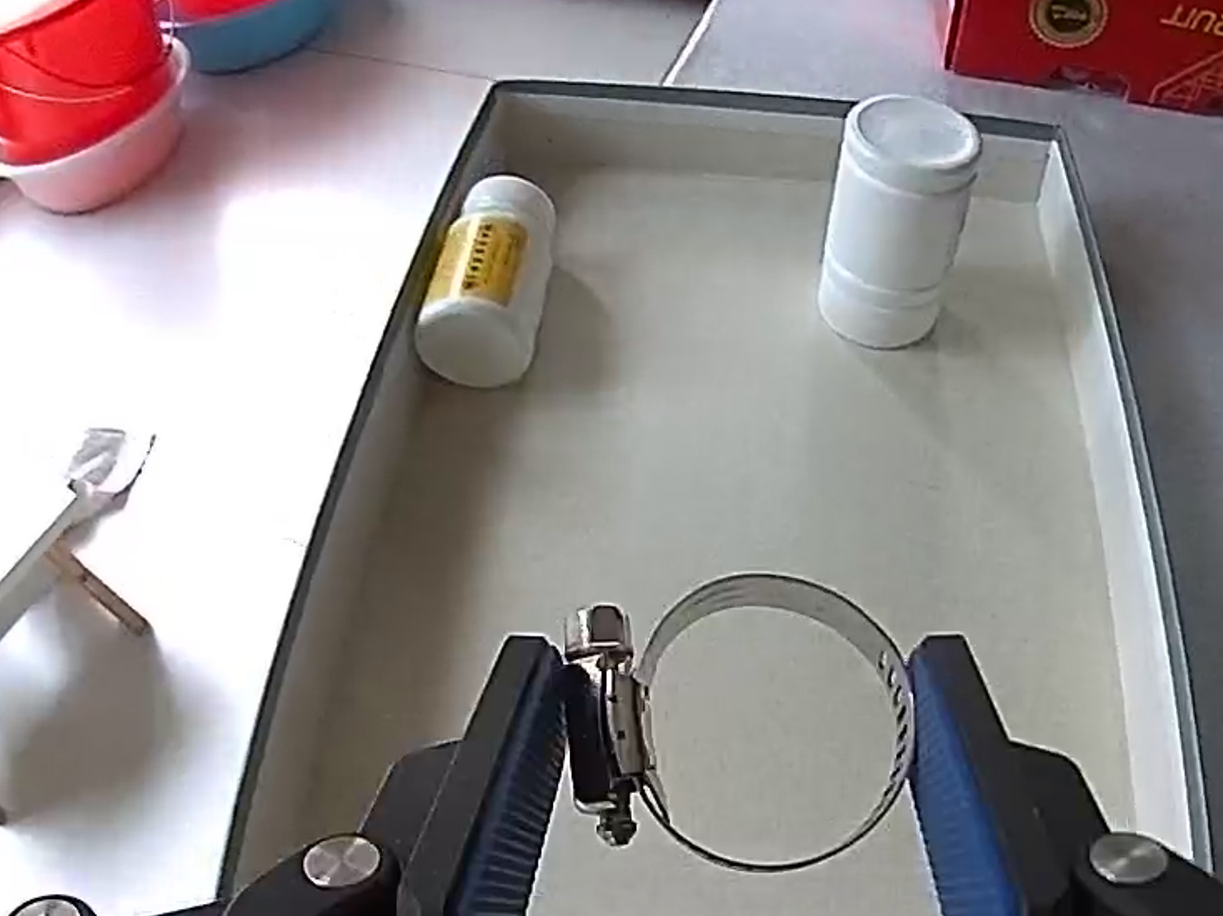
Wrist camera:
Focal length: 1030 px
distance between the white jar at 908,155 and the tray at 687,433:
9.9cm
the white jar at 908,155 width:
3.7cm
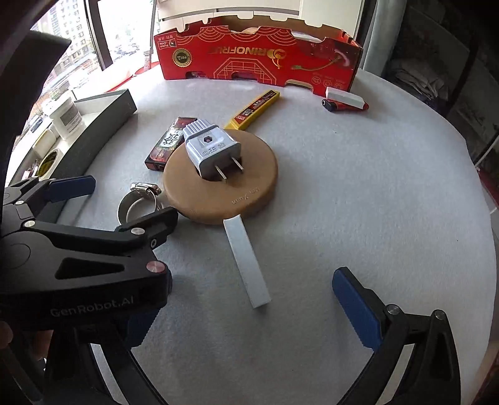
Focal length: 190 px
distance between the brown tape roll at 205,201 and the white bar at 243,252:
4.1cm
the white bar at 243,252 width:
1.0cm
